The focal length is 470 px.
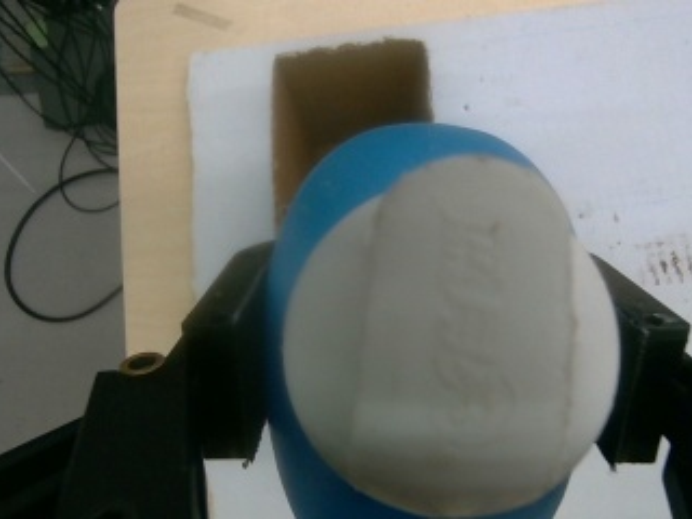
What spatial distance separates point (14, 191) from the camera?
1296 mm

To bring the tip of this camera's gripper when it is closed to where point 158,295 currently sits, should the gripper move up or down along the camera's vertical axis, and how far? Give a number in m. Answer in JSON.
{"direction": "down", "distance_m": 0.029}

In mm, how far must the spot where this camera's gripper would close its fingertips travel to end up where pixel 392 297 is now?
51

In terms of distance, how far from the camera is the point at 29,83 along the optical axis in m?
1.329

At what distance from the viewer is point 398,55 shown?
30.2 centimetres

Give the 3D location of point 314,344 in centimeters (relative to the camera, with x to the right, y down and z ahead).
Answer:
(-0.4, 1.2, 6.7)

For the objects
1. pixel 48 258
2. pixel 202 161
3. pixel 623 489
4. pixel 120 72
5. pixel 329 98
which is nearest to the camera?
pixel 329 98

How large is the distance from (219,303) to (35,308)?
4.647ft

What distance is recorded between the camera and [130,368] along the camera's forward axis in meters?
0.075

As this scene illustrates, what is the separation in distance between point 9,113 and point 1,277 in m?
0.454

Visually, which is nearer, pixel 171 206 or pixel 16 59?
pixel 171 206

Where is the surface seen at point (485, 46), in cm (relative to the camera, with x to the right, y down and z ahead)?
(13.8, -21.0, 45.6)

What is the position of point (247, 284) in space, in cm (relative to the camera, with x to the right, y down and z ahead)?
(-1.8, 0.5, 8.8)

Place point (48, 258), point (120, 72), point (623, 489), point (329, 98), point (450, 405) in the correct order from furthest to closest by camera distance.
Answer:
point (48, 258)
point (120, 72)
point (623, 489)
point (329, 98)
point (450, 405)

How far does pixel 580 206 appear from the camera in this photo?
428 mm

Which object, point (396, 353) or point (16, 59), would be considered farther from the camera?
point (16, 59)

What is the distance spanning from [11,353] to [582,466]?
1.371 m

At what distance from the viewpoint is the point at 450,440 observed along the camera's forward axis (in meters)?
0.059

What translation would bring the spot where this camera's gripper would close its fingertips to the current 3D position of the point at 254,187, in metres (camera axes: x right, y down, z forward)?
(-0.106, -0.080, 0.360)

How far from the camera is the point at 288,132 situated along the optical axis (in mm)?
332

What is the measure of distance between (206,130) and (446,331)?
18.71 inches

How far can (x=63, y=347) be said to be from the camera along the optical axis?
123.4cm

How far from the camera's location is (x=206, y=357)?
3.04 inches

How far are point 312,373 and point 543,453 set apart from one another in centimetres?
3.2

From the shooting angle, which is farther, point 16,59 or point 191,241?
point 16,59

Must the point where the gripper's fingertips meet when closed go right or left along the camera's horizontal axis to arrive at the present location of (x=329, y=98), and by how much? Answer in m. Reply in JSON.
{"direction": "left", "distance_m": 0.027}
